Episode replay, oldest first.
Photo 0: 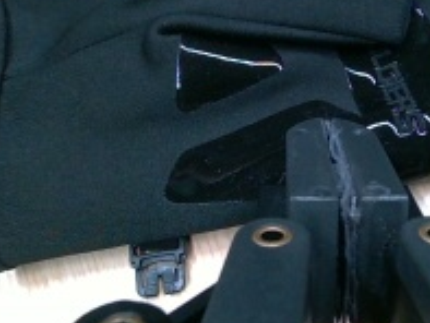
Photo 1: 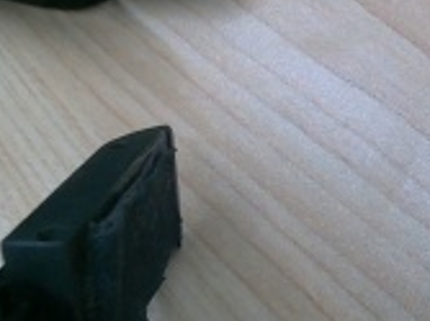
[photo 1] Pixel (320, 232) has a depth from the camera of 10.4 cm.
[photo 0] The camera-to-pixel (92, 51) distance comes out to 13.7 cm.
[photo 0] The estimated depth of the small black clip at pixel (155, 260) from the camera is 11.2 cm.
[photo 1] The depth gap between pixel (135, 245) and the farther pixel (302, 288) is 2.6 cm.
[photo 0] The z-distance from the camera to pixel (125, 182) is 11.7 cm.
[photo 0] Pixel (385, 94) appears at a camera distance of 11.9 cm.
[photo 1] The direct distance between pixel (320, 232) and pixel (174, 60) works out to 5.1 cm.
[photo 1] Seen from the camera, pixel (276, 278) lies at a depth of 10.2 cm.
